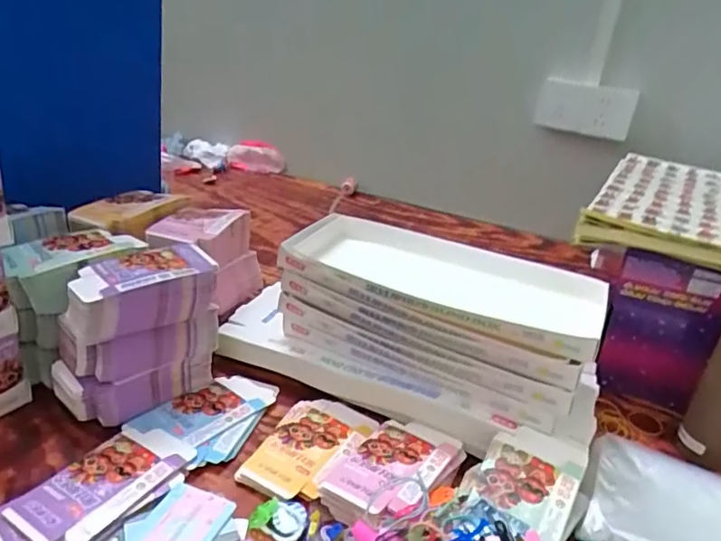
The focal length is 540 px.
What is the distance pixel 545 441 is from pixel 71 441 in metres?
0.489

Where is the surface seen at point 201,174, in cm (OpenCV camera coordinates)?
(-38.3, -23.2, 130.1)

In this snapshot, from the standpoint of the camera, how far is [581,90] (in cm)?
105.9

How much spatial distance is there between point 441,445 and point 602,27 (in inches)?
33.78

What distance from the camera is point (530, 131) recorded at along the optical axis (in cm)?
115.4

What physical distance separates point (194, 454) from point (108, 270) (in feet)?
0.693

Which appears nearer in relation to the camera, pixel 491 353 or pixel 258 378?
pixel 491 353

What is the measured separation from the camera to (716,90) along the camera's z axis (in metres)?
1.082

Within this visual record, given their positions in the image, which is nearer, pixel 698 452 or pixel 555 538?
pixel 555 538

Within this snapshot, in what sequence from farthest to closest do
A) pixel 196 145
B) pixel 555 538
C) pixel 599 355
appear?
pixel 196 145, pixel 599 355, pixel 555 538

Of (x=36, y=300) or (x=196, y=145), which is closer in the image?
(x=36, y=300)

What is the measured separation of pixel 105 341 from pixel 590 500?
49.6cm

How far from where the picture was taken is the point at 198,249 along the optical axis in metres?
0.649

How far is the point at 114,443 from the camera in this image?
54.0 centimetres

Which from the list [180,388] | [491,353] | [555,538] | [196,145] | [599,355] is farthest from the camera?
[196,145]

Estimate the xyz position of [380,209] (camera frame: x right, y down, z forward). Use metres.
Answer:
(0.048, -0.149, 1.316)

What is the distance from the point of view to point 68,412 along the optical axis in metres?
0.584

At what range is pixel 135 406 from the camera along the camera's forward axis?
59.0 cm

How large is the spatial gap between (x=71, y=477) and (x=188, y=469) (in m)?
0.103

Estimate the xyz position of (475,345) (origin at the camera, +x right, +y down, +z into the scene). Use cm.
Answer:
(11.7, 7.6, 55.1)

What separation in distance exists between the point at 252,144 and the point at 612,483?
3.681 ft

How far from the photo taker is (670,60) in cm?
99.5

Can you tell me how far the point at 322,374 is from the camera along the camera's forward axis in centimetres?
64.9
